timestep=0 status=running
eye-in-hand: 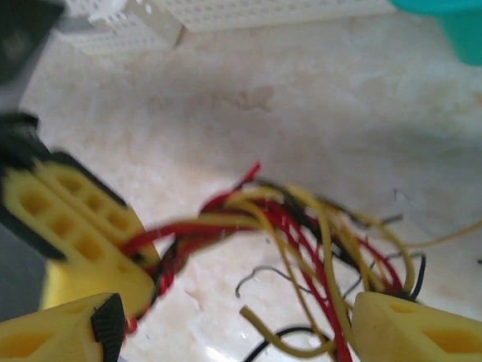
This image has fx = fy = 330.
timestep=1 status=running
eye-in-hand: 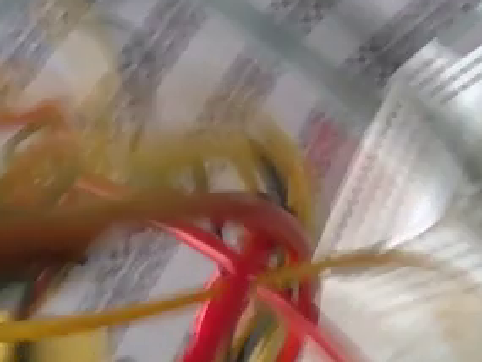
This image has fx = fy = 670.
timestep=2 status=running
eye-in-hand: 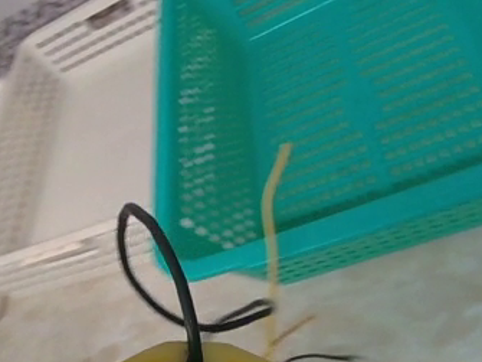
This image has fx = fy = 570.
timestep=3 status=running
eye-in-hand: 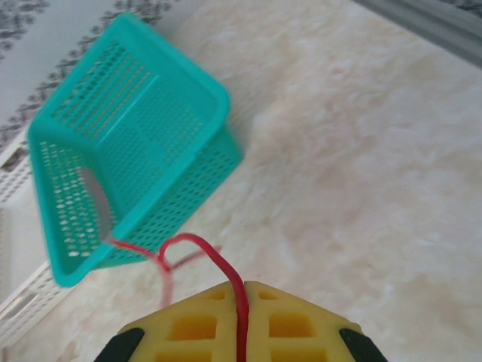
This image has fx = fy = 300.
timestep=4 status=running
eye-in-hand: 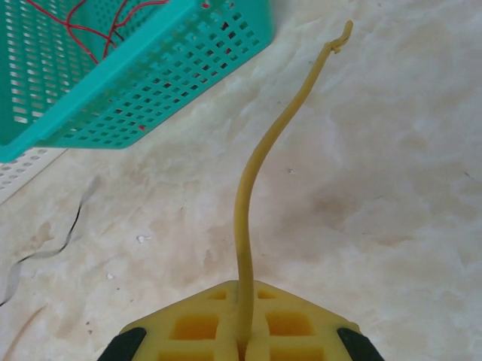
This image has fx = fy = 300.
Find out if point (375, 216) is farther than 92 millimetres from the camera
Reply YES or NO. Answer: YES
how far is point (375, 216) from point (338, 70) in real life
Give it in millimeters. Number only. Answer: 111
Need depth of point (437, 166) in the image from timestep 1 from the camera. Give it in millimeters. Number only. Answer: 731
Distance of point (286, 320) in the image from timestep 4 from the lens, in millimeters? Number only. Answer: 71
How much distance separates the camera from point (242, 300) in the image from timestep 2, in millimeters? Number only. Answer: 430
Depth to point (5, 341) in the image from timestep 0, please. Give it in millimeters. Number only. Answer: 67
